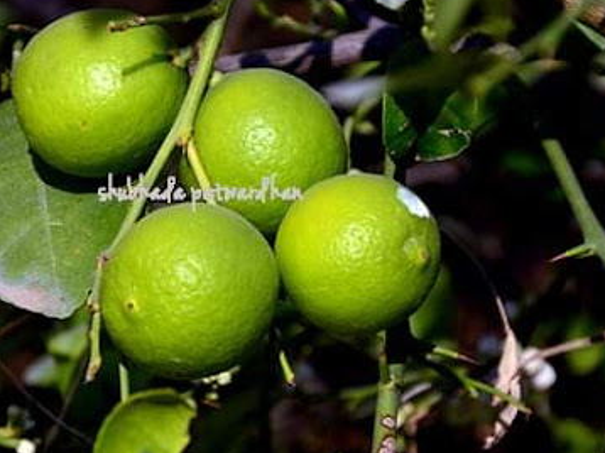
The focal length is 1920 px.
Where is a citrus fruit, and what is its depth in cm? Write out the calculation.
Location: (97, 93)
Edge pixels: (19, 120), (176, 66)
Size in pixels = sqrt((176 - 19)**2 + (120 - 66)**2) = 166 px
True size ~ 4.7 cm
Depth = focal length * true size / size in pixels = 1920 * 4.7 / 166 = 54.4 cm
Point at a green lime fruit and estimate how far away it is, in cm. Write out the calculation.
Location: (190, 291)
Edge pixels: (119, 350), (259, 232)
Size in pixels = sqrt((259 - 119)**2 + (350 - 232)**2) = 183 px
True size ~ 4.9 cm
Depth = focal length * true size / size in pixels = 1920 * 4.9 / 183 = 51.4 cm
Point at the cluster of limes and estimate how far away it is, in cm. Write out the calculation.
Location: (256, 213)
Edge pixels: (22, 54), (397, 322)
Size in pixels = sqrt((397 - 22)**2 + (322 - 54)**2) = 461 px
True size ~ 12.7 cm
Depth = focal length * true size / size in pixels = 1920 * 12.7 / 461 = 52.9 cm
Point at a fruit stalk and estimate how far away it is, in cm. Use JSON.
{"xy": [183, 114], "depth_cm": 53.6}
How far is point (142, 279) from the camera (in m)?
0.505
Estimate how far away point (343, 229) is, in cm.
51.3
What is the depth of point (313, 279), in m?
0.520
